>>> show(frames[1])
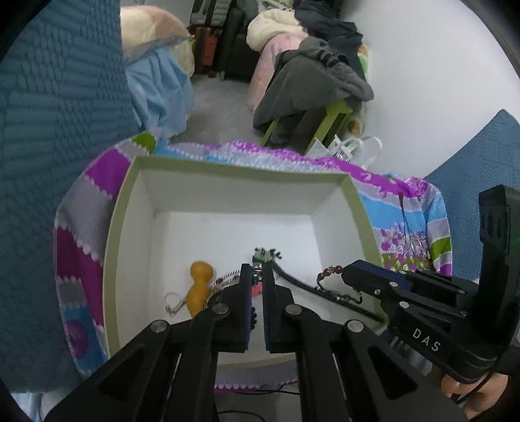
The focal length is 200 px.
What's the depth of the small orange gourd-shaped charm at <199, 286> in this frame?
Approx. 8 inches.
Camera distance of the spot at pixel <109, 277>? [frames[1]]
Approx. 4 inches.
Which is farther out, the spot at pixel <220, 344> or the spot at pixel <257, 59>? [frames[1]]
The spot at pixel <257, 59>.
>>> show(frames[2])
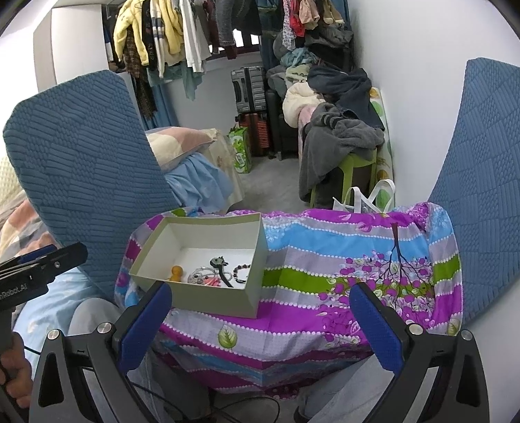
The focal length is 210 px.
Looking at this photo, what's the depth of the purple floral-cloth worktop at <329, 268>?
Approx. 17 inches.
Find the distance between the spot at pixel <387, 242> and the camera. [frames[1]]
Approx. 14 inches.
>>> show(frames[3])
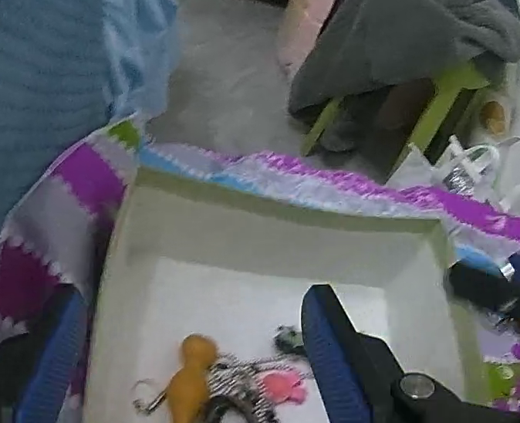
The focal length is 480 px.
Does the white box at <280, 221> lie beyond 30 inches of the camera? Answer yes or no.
No.
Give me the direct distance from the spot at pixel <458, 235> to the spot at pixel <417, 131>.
Approx. 18 inches.
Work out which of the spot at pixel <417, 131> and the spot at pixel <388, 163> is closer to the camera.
The spot at pixel <417, 131>.
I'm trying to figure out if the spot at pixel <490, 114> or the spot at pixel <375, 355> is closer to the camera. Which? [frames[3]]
The spot at pixel <375, 355>.
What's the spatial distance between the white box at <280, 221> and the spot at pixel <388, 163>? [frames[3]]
Approx. 38 inches.
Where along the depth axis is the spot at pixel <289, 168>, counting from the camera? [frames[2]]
Approx. 67 inches.
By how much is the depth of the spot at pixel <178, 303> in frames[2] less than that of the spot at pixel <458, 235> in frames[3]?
5 inches.
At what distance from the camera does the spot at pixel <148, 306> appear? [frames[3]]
Approx. 14 inches.
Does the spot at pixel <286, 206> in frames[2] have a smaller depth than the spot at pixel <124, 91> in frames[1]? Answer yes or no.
No.
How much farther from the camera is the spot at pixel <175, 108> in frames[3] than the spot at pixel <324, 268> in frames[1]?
35 inches.
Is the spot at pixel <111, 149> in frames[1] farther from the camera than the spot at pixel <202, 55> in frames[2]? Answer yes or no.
No.
